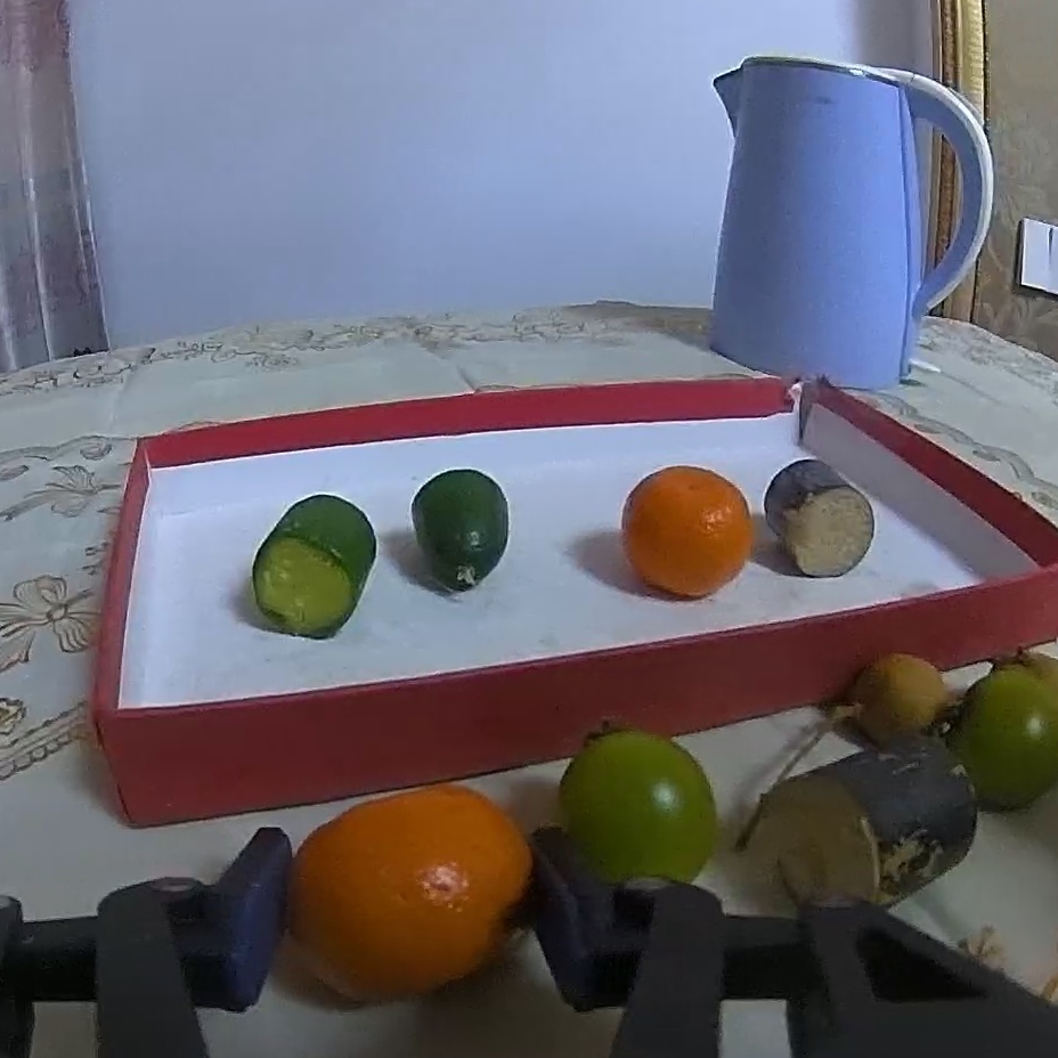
The loose orange at (413, 888) sits 0.122 metres from the camera.
The z-distance from the camera to the brown longan at (900, 694) is 0.195 metres.
The loose orange at (413, 888) is roughly 0.039 metres across.
The estimated distance from the red tray at (550, 717) to the green fruit at (637, 805) is 0.042 metres.
The depth of the dark cut stub at (869, 825) is 0.141 metres.
